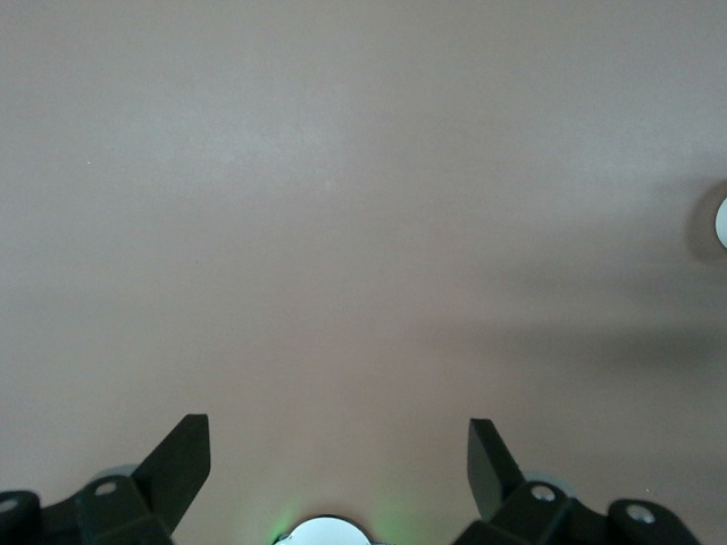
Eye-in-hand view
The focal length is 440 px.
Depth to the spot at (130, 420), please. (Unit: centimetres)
69.6 centimetres
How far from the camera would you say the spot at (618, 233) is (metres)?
0.604 metres
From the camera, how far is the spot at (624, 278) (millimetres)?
614 millimetres
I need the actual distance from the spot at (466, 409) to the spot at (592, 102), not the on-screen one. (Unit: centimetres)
46.2 centimetres
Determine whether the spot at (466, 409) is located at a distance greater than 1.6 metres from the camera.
no
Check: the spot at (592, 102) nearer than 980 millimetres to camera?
yes
